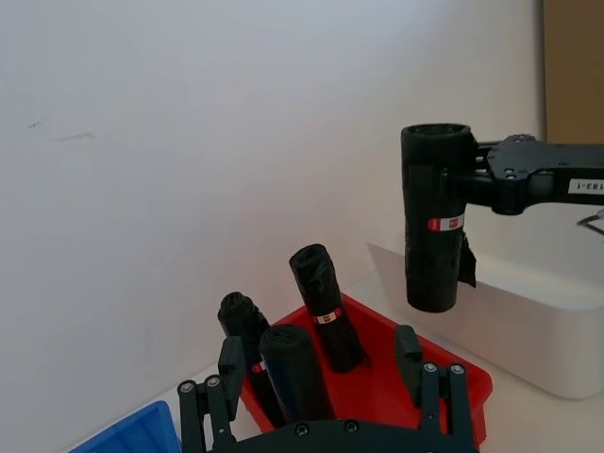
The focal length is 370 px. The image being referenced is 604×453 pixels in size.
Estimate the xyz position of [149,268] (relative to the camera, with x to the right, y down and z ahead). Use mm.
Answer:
(-194, 60, 467)

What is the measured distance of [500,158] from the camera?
0.245 meters

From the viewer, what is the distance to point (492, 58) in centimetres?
71.3

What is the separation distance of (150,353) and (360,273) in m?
0.349

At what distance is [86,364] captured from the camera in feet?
1.469

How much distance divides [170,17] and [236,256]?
1.014 ft

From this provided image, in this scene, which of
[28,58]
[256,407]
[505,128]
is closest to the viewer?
[256,407]

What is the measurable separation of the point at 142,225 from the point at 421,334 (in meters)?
0.375

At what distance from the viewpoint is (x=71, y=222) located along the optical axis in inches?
16.43

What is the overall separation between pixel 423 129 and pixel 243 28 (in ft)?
1.080

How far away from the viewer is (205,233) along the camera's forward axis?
496 millimetres

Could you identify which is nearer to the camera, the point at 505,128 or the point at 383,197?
the point at 383,197

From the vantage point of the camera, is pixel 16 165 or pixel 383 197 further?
pixel 383 197

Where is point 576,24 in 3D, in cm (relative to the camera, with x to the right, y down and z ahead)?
(51.4, -37.1, 69.5)

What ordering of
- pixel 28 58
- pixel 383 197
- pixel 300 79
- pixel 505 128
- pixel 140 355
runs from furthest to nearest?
1. pixel 505 128
2. pixel 383 197
3. pixel 300 79
4. pixel 140 355
5. pixel 28 58

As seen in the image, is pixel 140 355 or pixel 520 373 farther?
pixel 140 355

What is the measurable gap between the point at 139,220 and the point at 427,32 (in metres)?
0.546

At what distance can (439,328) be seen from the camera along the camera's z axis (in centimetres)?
45.2

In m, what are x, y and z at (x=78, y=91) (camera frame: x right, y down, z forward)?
(-0.246, -0.142, 0.403)

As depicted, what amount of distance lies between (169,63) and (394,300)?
1.377 feet

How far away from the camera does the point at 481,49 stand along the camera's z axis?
2.276 feet

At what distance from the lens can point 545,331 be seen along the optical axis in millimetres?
316

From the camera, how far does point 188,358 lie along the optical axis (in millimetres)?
512
